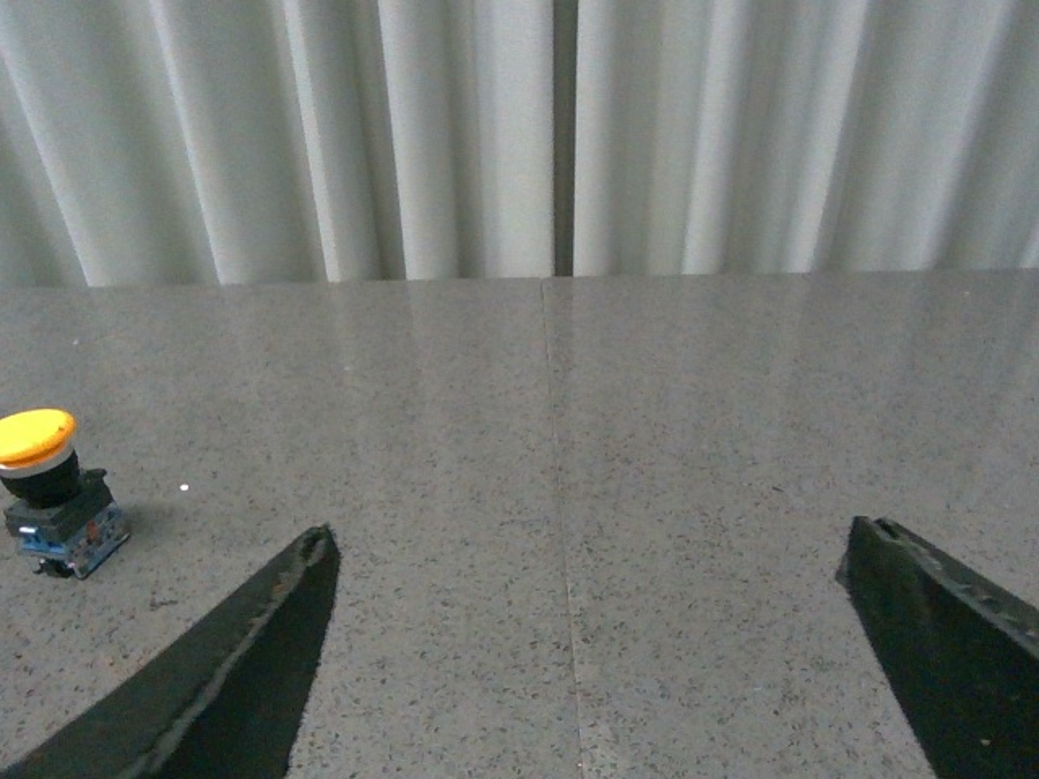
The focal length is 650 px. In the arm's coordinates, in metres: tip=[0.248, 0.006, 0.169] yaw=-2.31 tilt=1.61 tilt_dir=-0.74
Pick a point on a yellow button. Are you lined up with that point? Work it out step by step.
Yellow button: pixel (38, 434)
Spot straight below the gripper: below the image
Error right in the image ≈ -0.229 m
Error up in the image ≈ 0.168 m
Image right, in the arm's axes = (cos(yaw), sin(yaw)) = (cos(-2.31), sin(-2.31)) = (-0.674, -0.739)
Image up, in the arm's axes = (-sin(yaw), cos(yaw)) = (0.739, -0.674)
Move = error right × image right + error up × image up = -0.229 × (-0.674, -0.739) + 0.168 × (0.739, -0.674) = (0.278, 0.056) m
New position = tip + move = (0.248, 0.006) + (0.278, 0.056) = (0.526, 0.062) m
Distance to move = √(0.278² + 0.056²) = 0.284 m
Lined up (within 0.02 m)? 0.284 ≥ 0.02, so no
